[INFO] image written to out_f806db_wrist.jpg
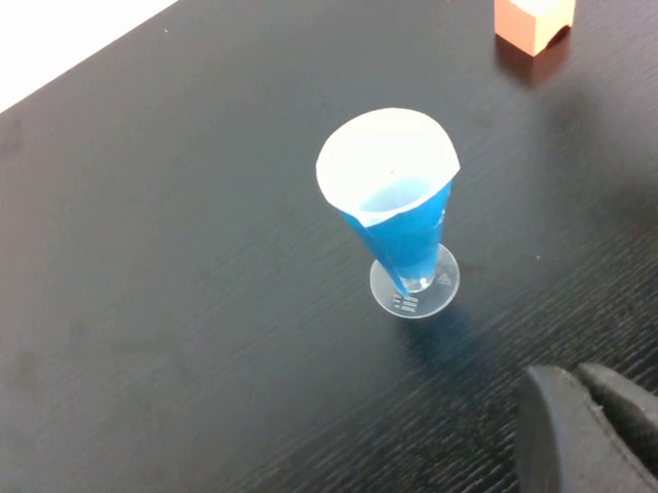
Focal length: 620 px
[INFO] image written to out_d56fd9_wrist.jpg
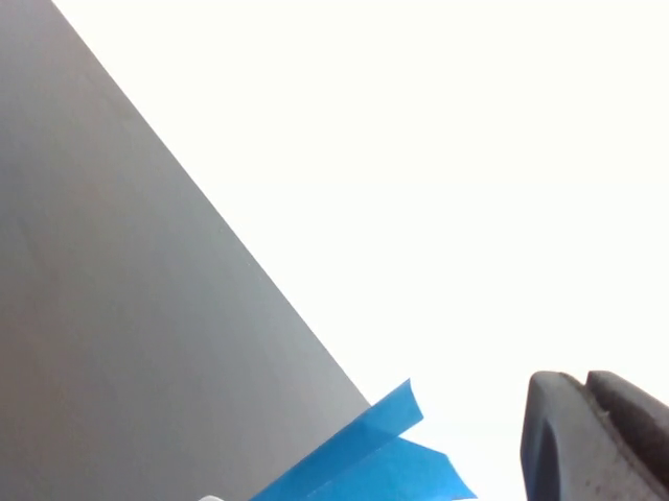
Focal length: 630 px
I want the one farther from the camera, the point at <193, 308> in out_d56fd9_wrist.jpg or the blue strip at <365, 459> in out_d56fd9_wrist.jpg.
the point at <193, 308> in out_d56fd9_wrist.jpg
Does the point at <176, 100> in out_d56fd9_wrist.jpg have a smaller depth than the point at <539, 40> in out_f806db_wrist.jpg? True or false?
false
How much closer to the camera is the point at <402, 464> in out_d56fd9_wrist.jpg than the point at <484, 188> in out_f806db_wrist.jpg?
12.4 cm
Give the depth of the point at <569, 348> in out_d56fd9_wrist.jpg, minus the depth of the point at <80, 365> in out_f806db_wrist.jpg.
20.9 cm
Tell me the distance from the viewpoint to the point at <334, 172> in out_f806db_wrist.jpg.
around 27.2 cm
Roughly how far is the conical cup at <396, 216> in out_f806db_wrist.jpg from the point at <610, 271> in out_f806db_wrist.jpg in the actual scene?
around 16.4 cm
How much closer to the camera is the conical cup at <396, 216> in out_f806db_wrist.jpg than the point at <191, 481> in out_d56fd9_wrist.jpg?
6.9 cm
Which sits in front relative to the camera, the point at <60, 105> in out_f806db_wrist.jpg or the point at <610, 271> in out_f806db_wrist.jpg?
the point at <610, 271> in out_f806db_wrist.jpg
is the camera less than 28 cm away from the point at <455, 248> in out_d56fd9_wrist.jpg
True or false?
false
